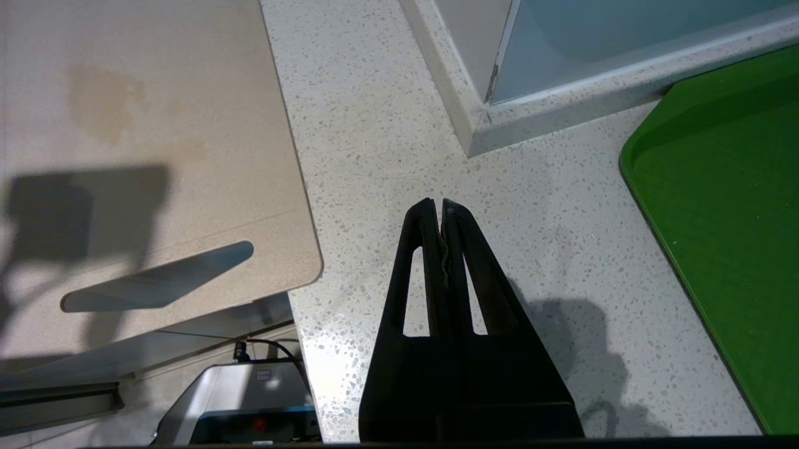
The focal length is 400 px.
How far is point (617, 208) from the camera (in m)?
0.33
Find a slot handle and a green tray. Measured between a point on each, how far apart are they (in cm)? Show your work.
Slot handle: at (155, 277), depth: about 32.0 cm
Green tray: at (724, 206), depth: about 32.3 cm
Offset across the image: about 46.3 cm
Depth offset = 32.3 - 32.0 = 0.3 cm
Total distance = sqrt(offset across the image^2 + depth offset^2) = sqrt(46.3^2 + 0.3^2) = 46.3 cm
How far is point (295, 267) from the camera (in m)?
0.32
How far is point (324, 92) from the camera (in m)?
0.38
